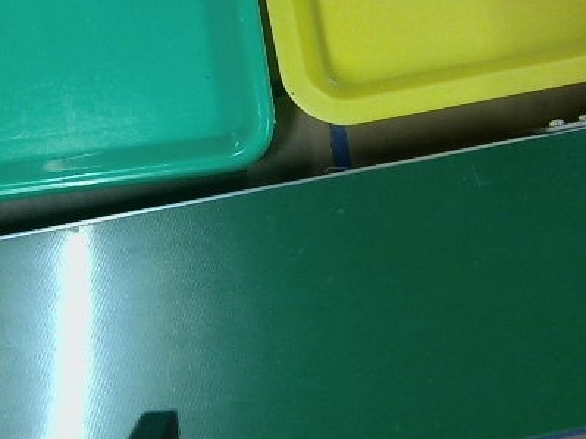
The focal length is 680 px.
- point (414, 213) distance to camera: 0.340 meters
- point (451, 417) depth value: 0.349 meters
- camera range to point (77, 291): 0.357 meters
- Euclidean distance point (495, 204) to point (77, 291): 0.217 meters
- range offset point (382, 43) behind point (495, 204): 0.055 meters
